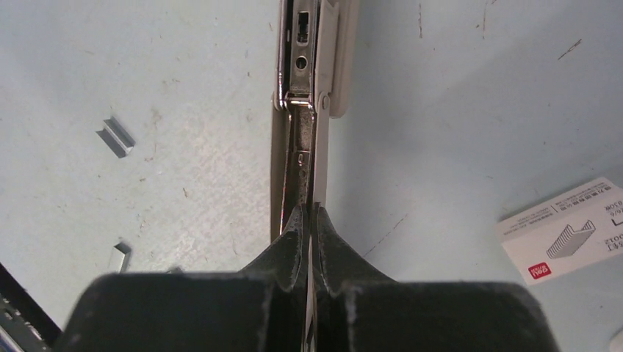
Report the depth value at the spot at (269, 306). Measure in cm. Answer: 3 cm
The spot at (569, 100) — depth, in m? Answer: 0.15 m
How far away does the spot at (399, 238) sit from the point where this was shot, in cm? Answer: 19 cm
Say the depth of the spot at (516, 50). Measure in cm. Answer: 15 cm
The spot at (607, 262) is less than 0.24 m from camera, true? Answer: Yes
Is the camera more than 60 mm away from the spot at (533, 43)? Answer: Yes
